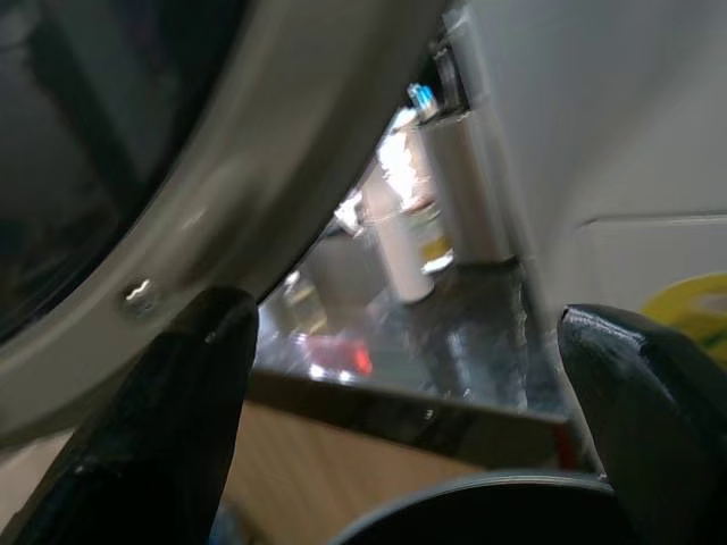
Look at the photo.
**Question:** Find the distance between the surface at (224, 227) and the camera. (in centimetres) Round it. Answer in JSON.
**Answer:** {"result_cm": 10}

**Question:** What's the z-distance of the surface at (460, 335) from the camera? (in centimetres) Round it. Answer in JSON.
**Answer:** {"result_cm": 59}

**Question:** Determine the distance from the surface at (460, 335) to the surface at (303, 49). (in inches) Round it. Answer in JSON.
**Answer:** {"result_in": 21}

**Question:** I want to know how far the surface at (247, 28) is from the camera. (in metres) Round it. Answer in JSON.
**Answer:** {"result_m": 0.09}

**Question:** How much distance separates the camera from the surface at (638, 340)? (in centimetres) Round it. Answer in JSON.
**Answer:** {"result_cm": 7}

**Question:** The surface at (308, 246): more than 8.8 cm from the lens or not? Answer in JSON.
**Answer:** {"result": true}

